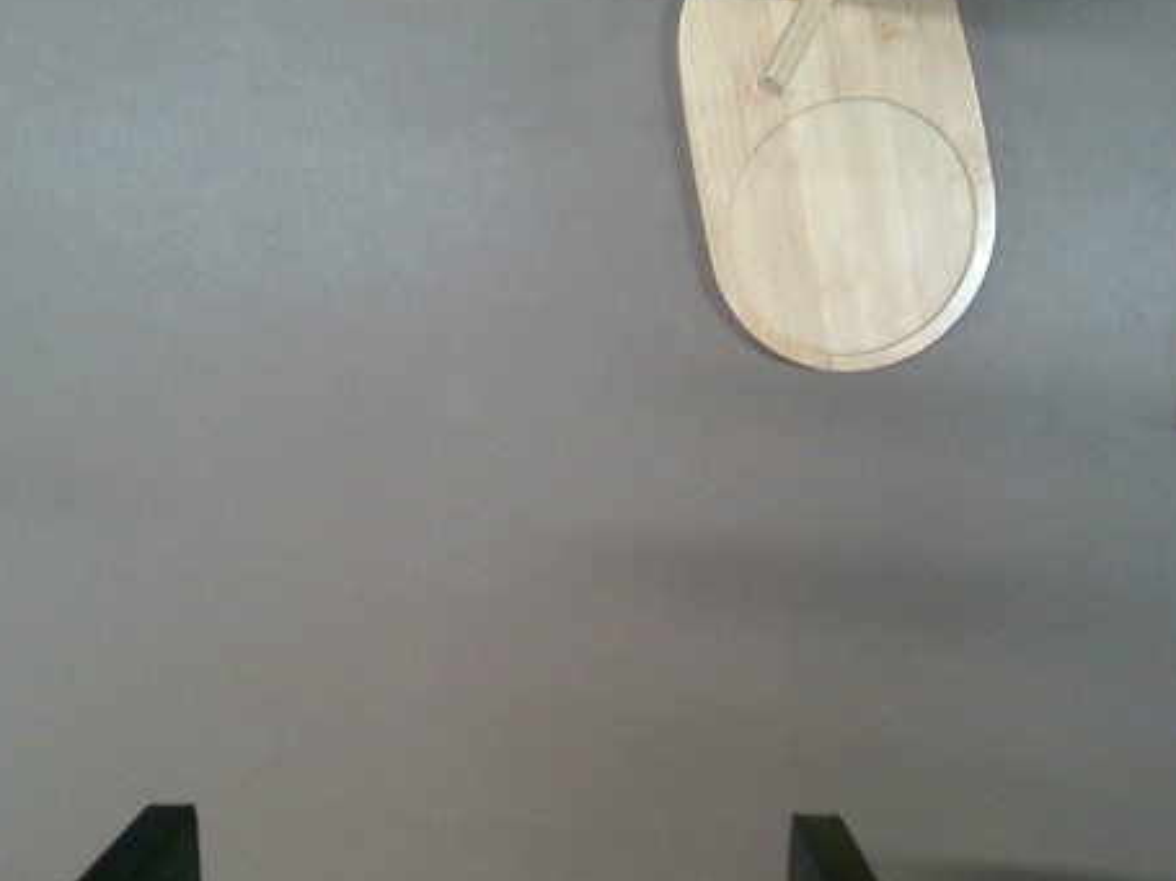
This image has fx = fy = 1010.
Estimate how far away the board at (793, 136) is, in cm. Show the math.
Physical span ≈ 13.7 cm
Edges: (691, 154), (979, 106)
Span in the image = √((979 − 691)² + (154 − 106)²) = 292 px
Depth = focal length × physical span / span in the image = 1010 × 13.7 / 292 = 47.4 cm
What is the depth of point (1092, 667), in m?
0.537
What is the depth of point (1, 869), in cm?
57.9
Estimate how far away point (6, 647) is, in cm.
55.0
